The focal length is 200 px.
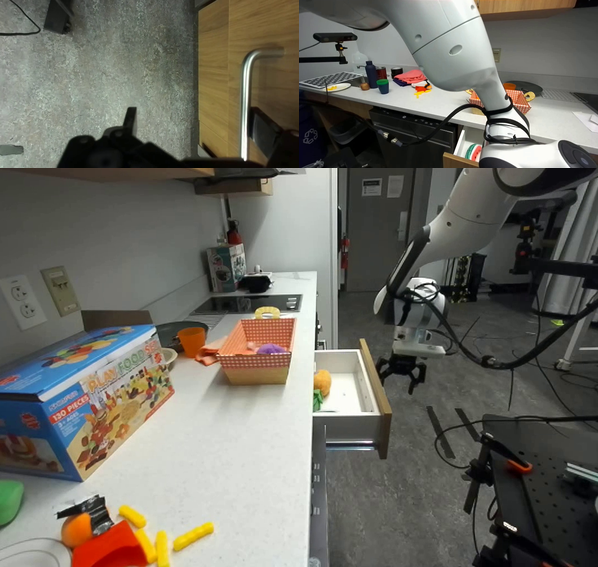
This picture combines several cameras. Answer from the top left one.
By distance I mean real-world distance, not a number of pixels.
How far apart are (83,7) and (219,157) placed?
2.543ft

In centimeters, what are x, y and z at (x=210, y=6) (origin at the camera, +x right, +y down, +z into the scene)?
(21.8, -28.0, 72.0)

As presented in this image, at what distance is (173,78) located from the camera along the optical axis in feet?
2.987

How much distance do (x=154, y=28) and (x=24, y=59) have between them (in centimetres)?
54.6

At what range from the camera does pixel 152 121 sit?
0.918 metres

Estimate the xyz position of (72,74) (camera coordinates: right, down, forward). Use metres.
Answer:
(-0.324, -0.039, 0.840)

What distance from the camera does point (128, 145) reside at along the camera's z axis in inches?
4.09

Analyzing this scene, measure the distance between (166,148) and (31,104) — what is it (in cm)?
62.4

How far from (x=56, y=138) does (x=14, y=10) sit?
540mm

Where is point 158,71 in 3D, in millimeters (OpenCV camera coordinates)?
(40, -58, 894)

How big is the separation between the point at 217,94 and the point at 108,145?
0.626 m

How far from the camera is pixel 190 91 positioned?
93.4 centimetres

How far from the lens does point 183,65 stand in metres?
0.912

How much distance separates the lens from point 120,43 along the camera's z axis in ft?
2.800

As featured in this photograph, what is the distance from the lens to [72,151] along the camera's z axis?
0.099 m

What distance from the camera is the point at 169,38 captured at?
0.884m

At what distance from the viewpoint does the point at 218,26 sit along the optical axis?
2.156 feet

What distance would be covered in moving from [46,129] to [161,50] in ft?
1.980
